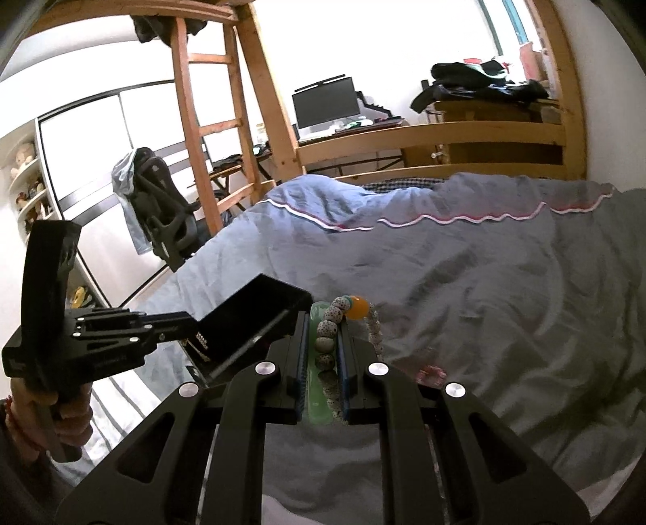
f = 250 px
> What's the range from the camera to the spot at [197, 71] (cm)? A rough figure will do.
200
> What distance is there between the spot at [498, 267] and the spot at [189, 399] (cm)? A rough figure will do.
38
> Estimate the real-world distance between the spot at [303, 53] and the spot at [197, 71]. (in cm) A rough figure will do.
141
> Depth to the spot at [498, 267], please. (in cm) A rough figure will do.
30
